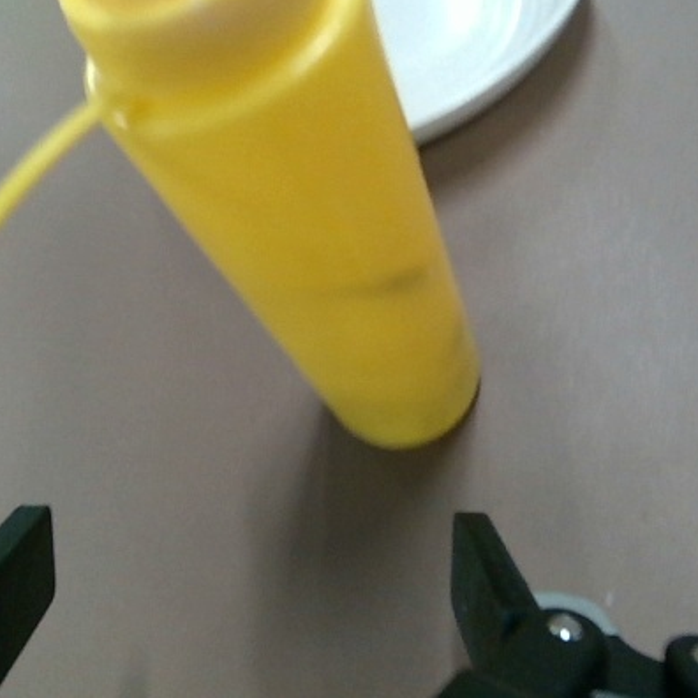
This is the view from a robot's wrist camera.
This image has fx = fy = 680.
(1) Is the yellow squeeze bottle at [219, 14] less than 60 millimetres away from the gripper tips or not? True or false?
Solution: false
